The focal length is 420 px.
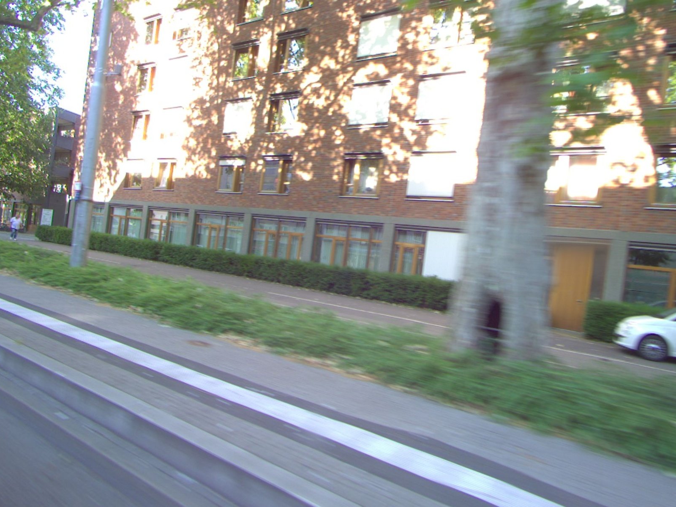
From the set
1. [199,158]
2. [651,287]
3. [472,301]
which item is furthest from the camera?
[199,158]

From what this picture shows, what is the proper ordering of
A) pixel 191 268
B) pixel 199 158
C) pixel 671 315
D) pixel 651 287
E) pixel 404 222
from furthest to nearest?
pixel 199 158 > pixel 191 268 > pixel 404 222 > pixel 651 287 > pixel 671 315

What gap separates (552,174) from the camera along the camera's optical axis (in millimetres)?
4478

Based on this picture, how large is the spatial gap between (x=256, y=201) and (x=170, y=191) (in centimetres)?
732

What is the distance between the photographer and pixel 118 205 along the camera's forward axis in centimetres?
2870

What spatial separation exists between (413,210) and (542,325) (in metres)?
13.2

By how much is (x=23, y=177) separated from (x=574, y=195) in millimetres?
50112

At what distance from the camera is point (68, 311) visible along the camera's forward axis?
6.07 meters

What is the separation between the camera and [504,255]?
423 cm

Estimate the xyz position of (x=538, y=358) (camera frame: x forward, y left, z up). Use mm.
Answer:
(4084, -1997, -1005)

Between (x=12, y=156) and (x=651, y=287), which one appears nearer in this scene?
(x=651, y=287)

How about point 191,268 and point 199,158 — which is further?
point 199,158

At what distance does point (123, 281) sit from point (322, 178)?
12.8 m

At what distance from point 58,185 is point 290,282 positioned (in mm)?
44122

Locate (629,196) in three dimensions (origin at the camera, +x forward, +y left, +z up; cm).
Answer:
(1314, -933, 175)

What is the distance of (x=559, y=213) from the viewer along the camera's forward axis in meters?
14.1

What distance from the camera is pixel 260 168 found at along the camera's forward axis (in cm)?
2183

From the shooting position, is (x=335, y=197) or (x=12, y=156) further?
(x=12, y=156)

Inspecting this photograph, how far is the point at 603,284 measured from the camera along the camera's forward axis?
13378 millimetres

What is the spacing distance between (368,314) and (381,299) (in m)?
3.48

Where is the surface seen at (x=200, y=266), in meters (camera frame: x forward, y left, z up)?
(21.05, 6.87, -0.62)

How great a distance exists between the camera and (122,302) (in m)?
7.11

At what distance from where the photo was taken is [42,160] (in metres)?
42.4
